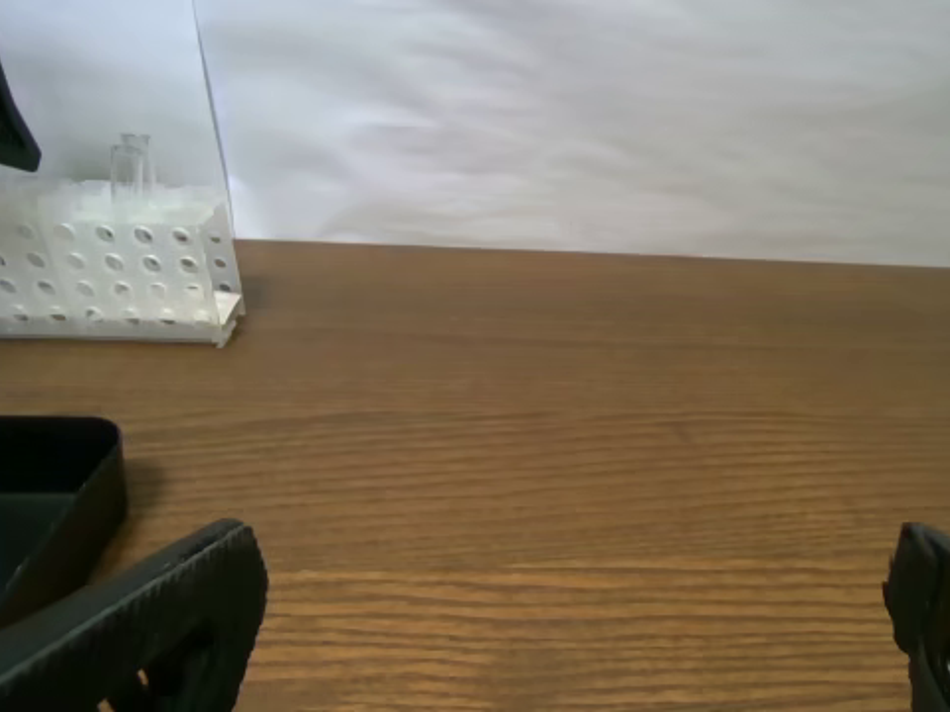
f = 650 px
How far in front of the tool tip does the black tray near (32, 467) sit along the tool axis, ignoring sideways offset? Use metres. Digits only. 0.172
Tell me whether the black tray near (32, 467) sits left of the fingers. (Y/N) Y.
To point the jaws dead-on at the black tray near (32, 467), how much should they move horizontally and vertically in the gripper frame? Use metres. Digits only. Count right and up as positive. -0.266, -0.119
